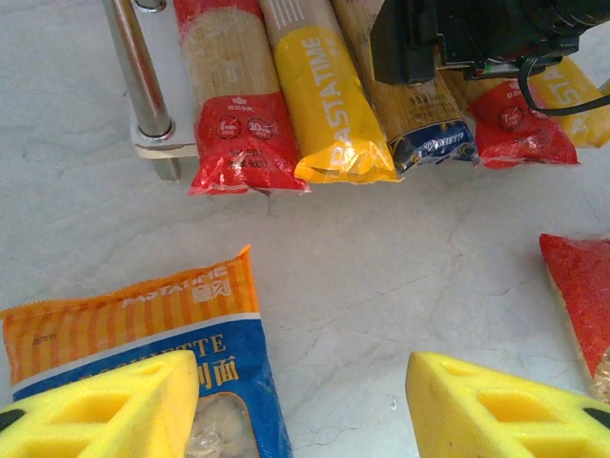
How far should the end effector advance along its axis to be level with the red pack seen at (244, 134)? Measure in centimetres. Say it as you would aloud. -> twenty-one centimetres
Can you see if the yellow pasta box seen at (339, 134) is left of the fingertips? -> no
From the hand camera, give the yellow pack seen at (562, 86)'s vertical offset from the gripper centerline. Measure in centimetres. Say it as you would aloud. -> four centimetres up
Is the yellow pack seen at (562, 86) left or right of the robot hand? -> right
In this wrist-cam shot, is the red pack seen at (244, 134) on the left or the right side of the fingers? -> left
